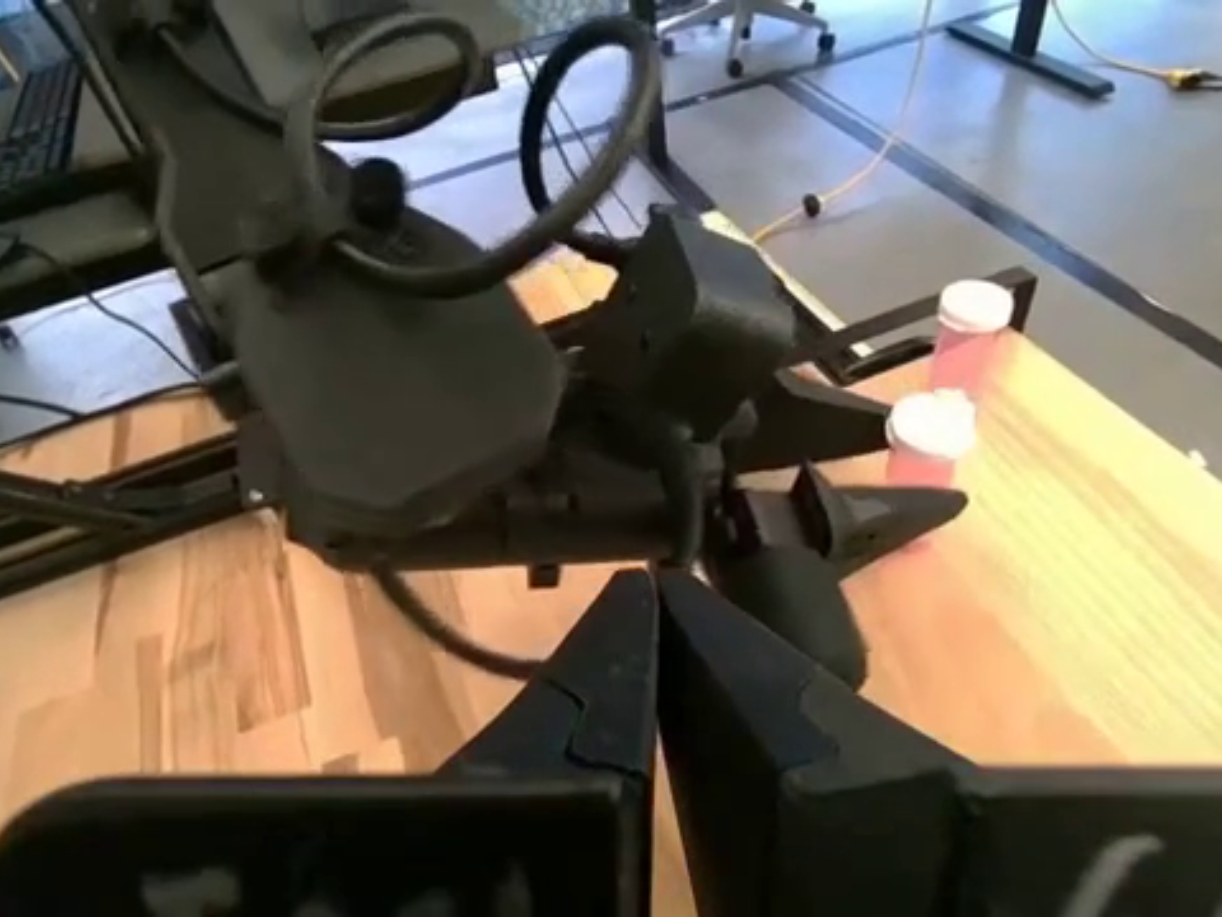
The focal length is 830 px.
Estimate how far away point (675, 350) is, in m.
0.202
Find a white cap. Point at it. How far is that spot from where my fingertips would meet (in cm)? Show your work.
Where the fingertips would meet: at (664, 599), depth ≈ 10.9 cm
White cap: at (978, 304), depth ≈ 32.0 cm
Forward = object depth − fingertip depth = 32.0 − 10.9 = 21.1 cm
Right of the fingertips ≈ 14.3 cm
Down from the fingertips ≈ -7.8 cm
Distance = √(forward² + right² + down²) = √(21.1² + 14.3² + (-7.8)²) = 26.7 cm
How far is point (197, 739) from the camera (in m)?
0.467
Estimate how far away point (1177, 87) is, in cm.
252.2
